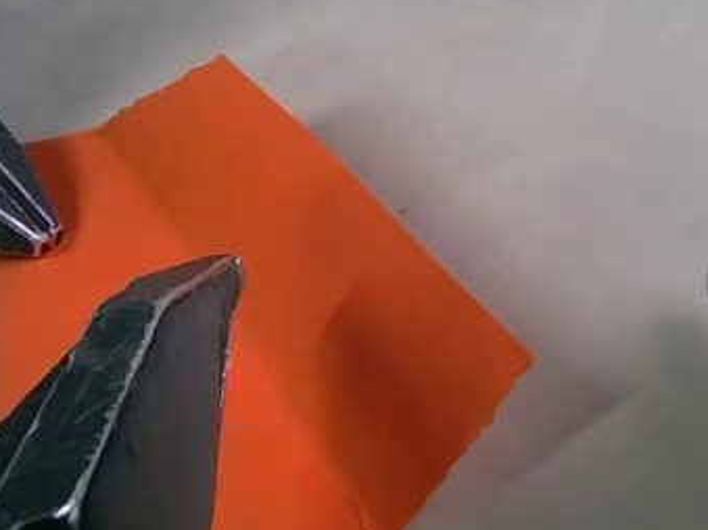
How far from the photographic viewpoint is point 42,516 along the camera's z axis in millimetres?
61

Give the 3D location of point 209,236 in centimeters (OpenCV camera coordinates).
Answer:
(-2.7, -0.6, 15.5)

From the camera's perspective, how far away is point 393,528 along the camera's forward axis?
0.364 ft

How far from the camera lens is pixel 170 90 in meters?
0.177

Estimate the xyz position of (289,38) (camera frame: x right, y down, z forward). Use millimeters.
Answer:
(-14, -50, 177)

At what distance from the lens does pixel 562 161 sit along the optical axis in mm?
134

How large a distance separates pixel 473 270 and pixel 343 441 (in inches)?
1.29

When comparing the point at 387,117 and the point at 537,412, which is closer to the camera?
the point at 537,412

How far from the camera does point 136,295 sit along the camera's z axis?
86 mm

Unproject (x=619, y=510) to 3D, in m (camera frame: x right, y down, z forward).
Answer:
(0.032, 0.030, 0.099)

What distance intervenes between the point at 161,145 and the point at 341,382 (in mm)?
74

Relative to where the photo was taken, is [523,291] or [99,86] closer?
[523,291]

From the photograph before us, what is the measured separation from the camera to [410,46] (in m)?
0.163

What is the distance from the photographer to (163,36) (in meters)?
0.195

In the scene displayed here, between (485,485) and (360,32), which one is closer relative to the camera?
(485,485)

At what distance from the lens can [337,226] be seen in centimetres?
14.0

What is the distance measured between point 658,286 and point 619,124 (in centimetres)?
3.3

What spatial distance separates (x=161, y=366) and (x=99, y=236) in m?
0.095

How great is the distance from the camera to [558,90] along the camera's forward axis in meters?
0.143

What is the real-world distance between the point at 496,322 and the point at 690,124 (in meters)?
0.047

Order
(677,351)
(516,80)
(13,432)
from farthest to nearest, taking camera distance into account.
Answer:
1. (516,80)
2. (677,351)
3. (13,432)

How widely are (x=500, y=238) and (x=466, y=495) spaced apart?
0.135 ft

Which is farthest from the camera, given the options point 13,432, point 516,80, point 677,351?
point 516,80
